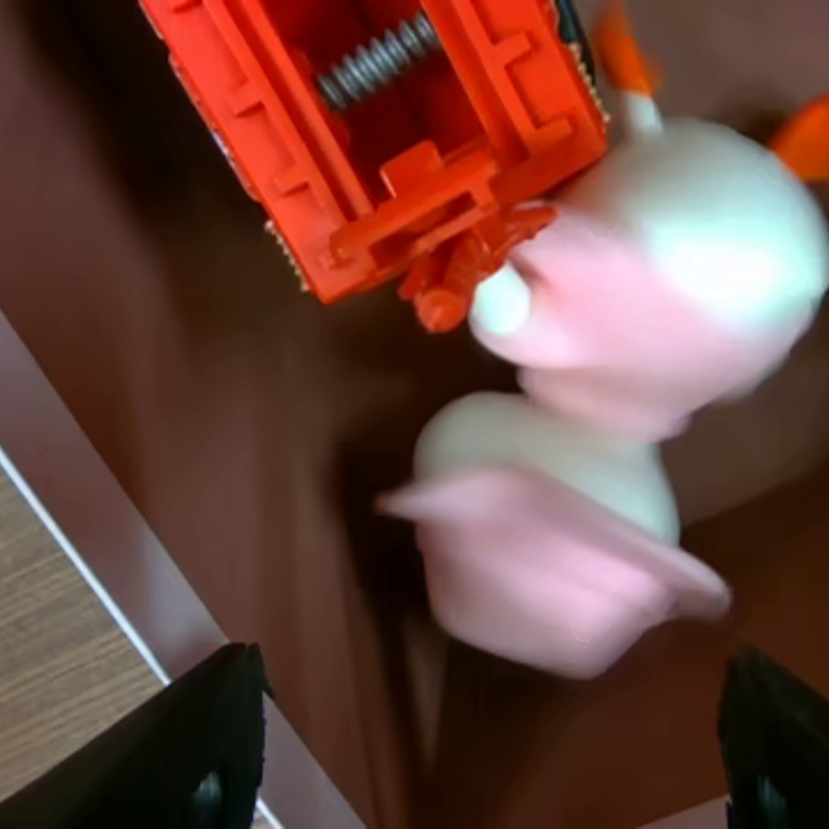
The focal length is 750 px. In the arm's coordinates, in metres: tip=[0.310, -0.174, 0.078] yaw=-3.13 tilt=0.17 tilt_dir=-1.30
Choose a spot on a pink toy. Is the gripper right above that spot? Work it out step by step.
Pink toy: at (645, 309)
Spot straight below the gripper: (503, 538)
Error right in the picture ~ 0.022 m
Error up in the picture ~ 0.042 m
Picture right, in the arm's axes = (cos(yaw), sin(yaw)) = (cos(-3.13), sin(-3.13)) = (-1.000, -0.012)
Picture up, in the arm's axes = (-sin(yaw), cos(yaw)) = (0.012, -1.000)
Move = error right * picture right + error up * picture up = 0.022 * (-1.000, -0.012) + 0.042 * (0.012, -1.000) = (-0.021, -0.042) m
New position = tip + move = (0.310, -0.174) + (-0.021, -0.042) = (0.289, -0.216) m
Distance to move = sqrt((-0.021)**2 + (-0.042)**2) = 0.047 m
Lined up (within 0.02 m)? 0.047 >= 0.02, so no
